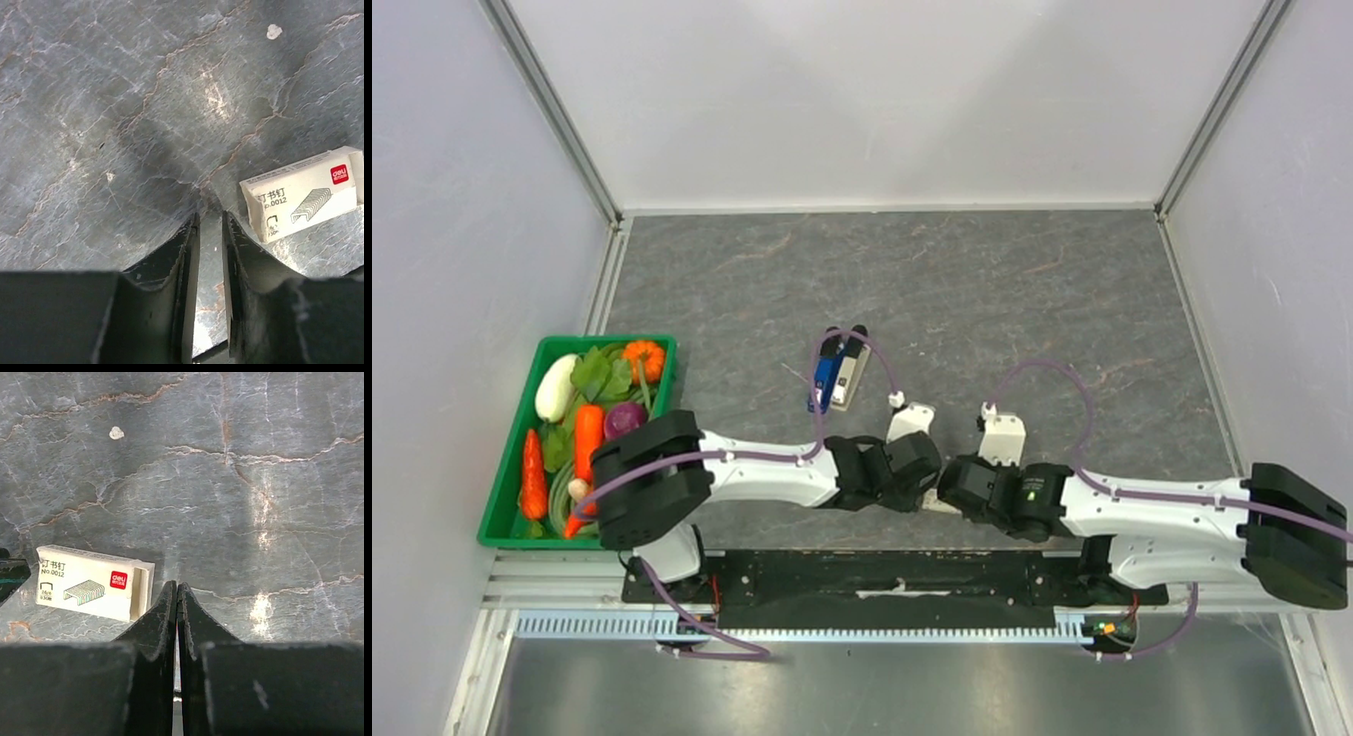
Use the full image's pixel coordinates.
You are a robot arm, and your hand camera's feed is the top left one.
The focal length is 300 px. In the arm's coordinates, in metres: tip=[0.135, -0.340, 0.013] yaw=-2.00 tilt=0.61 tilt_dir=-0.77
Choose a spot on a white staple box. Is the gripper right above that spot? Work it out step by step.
White staple box: pixel (304, 193)
Going straight down, the gripper lands at: (207, 218)
Gap right in the picture ≈ 0.043 m
Gap up in the picture ≈ 0.016 m
Picture right, in the arm's axes = (cos(yaw), sin(yaw)) = (cos(-2.00), sin(-2.00)) = (-0.416, -0.909)
Picture up, in the arm's axes = (-sin(yaw), cos(yaw)) = (0.909, -0.416)
Move = gap right · picture right + gap up · picture up = 0.043 · (-0.416, -0.909) + 0.016 · (0.909, -0.416) = (-0.003, -0.046) m
Goal = tip + move = (0.135, -0.340) + (-0.003, -0.046) = (0.132, -0.386) m
Distance to move = √((-0.003)² + (-0.046)²) = 0.046 m
Lined up (within 0.02 m)? 0.046 ≥ 0.02, so no
